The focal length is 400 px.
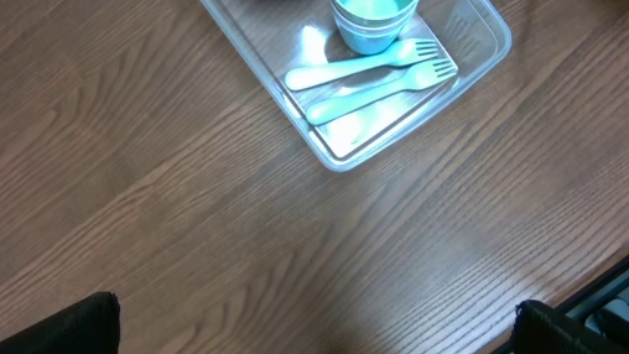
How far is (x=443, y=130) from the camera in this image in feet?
1.364

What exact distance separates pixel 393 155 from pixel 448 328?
0.620 feet

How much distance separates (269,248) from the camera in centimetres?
42.9

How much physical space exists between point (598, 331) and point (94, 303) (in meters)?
0.453

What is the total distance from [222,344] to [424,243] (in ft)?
0.789

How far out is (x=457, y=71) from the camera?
412 millimetres

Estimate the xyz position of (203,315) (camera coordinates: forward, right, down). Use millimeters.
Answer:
(435, -119, 148)

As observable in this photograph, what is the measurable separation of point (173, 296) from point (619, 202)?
1.561 ft

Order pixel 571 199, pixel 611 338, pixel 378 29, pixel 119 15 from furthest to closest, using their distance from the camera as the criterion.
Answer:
pixel 119 15, pixel 571 199, pixel 611 338, pixel 378 29

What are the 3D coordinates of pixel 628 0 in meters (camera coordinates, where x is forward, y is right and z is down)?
(0.401, 0.321, -0.181)

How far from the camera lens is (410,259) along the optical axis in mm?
419

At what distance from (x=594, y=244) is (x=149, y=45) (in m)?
0.514

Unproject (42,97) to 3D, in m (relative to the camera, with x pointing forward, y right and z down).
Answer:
(0.445, -0.302, -0.089)

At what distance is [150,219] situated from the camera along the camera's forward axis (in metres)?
0.438

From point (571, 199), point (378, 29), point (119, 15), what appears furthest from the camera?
point (119, 15)

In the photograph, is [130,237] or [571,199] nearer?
[571,199]

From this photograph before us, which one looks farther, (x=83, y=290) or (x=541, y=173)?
(x=83, y=290)

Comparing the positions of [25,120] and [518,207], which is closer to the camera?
[518,207]

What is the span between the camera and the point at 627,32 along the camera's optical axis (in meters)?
0.401

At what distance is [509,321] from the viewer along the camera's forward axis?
1.354 ft

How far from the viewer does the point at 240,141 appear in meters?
0.431

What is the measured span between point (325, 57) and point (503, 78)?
0.611 feet

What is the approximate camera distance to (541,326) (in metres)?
0.084
